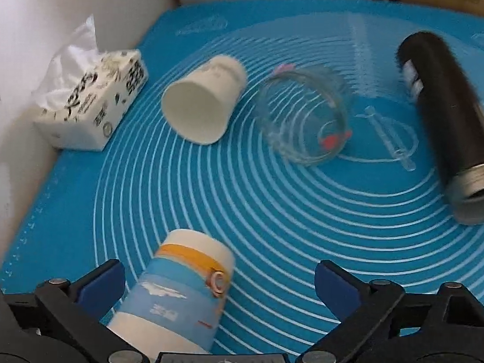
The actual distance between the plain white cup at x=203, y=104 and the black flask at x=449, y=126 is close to 214 mm.
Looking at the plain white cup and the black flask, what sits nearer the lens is the black flask.
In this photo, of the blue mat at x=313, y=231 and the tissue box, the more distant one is the tissue box.
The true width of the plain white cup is 62 mm.
